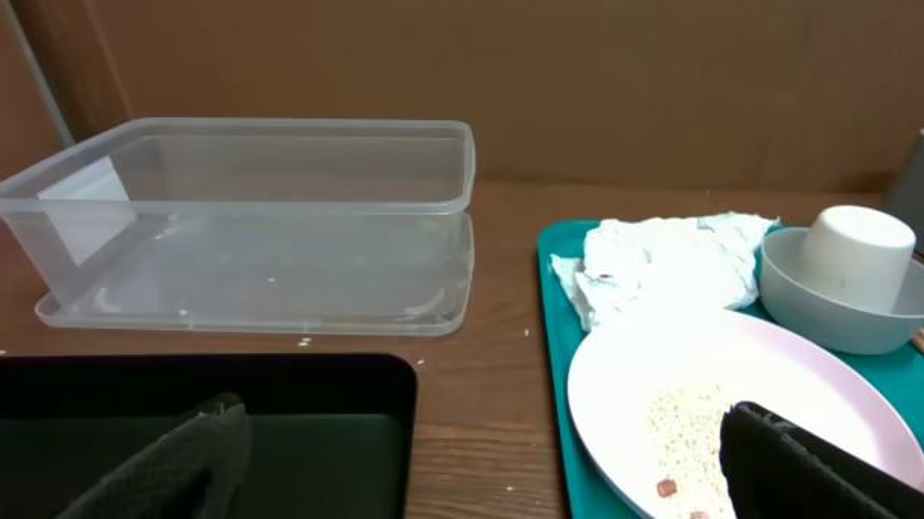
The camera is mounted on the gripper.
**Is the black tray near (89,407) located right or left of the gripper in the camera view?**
left

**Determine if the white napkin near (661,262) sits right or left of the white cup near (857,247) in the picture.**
left

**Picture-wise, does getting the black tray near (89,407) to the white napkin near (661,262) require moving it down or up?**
up

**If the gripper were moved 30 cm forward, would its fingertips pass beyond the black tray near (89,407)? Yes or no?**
yes

